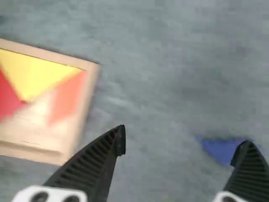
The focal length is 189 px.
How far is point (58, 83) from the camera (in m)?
0.21
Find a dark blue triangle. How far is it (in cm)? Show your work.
Location: (219, 148)
Edge pixels: (222, 164), (223, 139)
Apparent size = sqrt((223 - 222)^2 + (164 - 139)^2) = 25 px
Actual size: about 3.1 cm
Depth = focal length * actual size / apparent size = 189 * 3.1 / 25 = 23.4 cm
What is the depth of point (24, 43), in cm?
20.8
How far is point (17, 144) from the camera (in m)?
0.21
